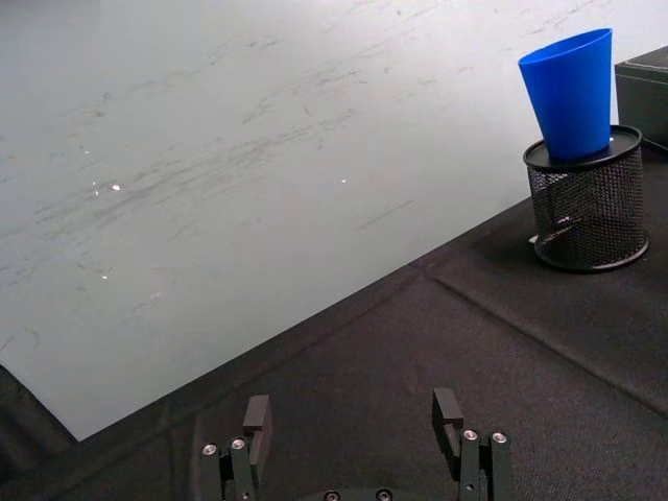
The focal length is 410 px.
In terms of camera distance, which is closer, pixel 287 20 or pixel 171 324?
pixel 287 20

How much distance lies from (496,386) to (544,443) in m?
0.050

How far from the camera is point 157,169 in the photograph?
2.007ft

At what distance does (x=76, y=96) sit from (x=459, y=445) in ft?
2.067

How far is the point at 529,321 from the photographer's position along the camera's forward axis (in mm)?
323

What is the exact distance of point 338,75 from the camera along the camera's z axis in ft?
2.119

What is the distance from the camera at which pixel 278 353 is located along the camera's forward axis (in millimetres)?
415

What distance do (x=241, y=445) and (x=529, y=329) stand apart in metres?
0.248

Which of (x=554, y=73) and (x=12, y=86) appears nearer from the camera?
(x=554, y=73)

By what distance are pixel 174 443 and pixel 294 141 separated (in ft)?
1.510

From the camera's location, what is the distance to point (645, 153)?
18.99 inches

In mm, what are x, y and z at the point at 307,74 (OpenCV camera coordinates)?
(-44, -262, 632)

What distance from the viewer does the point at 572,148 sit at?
32.4 cm

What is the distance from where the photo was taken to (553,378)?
271 mm

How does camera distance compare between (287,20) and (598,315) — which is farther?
(287,20)

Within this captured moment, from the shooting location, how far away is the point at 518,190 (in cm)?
82.6

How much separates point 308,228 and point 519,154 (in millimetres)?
439

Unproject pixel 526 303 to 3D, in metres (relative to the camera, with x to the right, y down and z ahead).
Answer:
(0.159, 0.049, 0.343)

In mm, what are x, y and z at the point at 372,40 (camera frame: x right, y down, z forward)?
(57, -322, 644)

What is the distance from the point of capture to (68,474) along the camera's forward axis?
14.59 inches

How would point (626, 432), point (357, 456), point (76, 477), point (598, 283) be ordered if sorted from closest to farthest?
1. point (626, 432)
2. point (357, 456)
3. point (598, 283)
4. point (76, 477)

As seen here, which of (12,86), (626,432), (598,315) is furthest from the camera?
(12,86)

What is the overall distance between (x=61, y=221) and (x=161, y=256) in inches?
5.74
